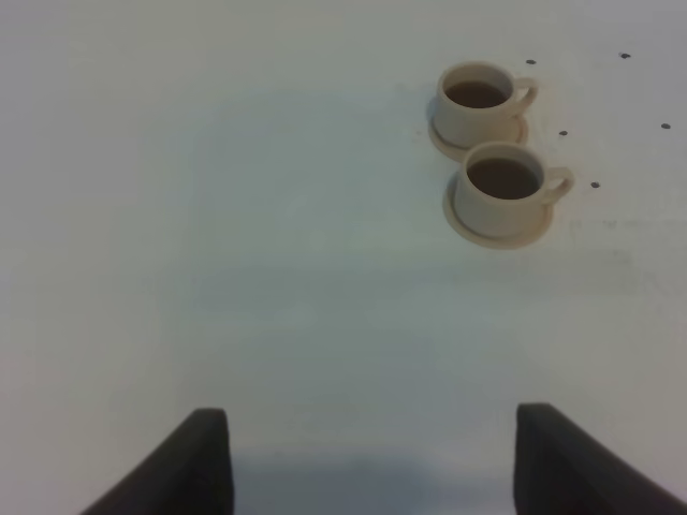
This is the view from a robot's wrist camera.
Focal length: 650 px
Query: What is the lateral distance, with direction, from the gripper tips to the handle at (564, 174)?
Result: Roughly 132 millimeters to the right for the handle at (564, 174).
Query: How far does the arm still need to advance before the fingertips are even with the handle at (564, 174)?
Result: It's 294 millimeters.
